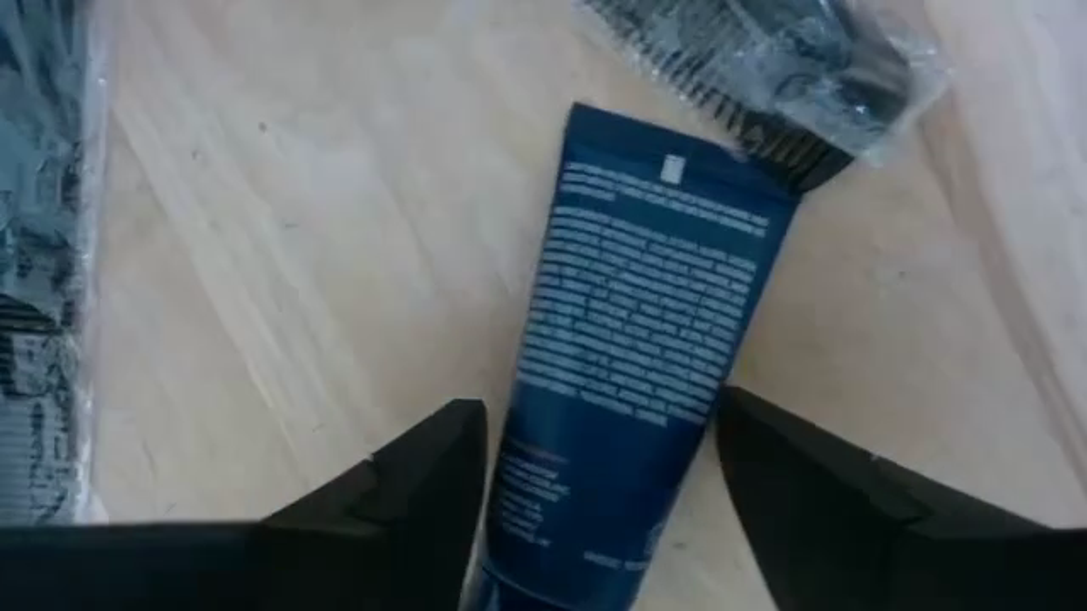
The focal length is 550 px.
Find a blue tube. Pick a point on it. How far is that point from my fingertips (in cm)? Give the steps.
Where the fingertips would meet: at (599, 407), depth ~ 11.0 cm
Blue tube: at (637, 340), depth ~ 8.8 cm
Ahead = object depth - fingertip depth = 8.8 - 11.0 = -2.2 cm
Right of the fingertips ~ 0.4 cm
Down from the fingertips ~ -1.4 cm
Total distance = sqrt(ahead**2 + right**2 + down**2) = sqrt((-2.2)**2 + 0.4**2 + (-1.4)**2) = 2.6 cm
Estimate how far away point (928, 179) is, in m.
0.097
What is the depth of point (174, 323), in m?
0.115
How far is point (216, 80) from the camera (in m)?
0.109
